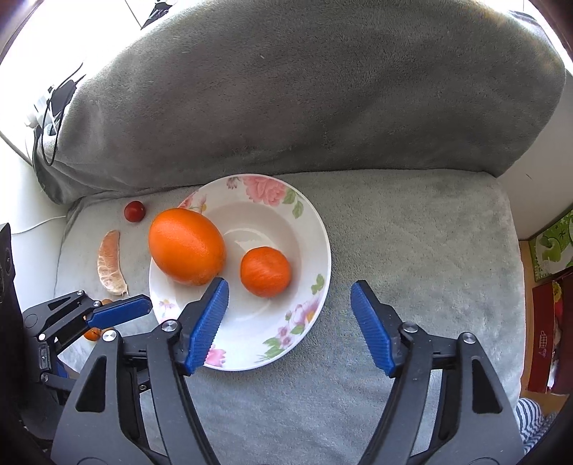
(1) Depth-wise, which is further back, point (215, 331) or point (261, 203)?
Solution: Point (261, 203).
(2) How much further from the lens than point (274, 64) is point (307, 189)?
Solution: Roughly 105 mm.
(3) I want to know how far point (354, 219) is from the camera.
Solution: I'd estimate 199 mm.
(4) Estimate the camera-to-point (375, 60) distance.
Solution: I'd estimate 105 mm.
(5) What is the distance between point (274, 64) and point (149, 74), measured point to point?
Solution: I'd say 97 mm.
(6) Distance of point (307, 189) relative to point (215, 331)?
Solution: Roughly 167 mm.
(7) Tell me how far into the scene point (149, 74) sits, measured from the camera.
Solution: 113 mm, roughly.
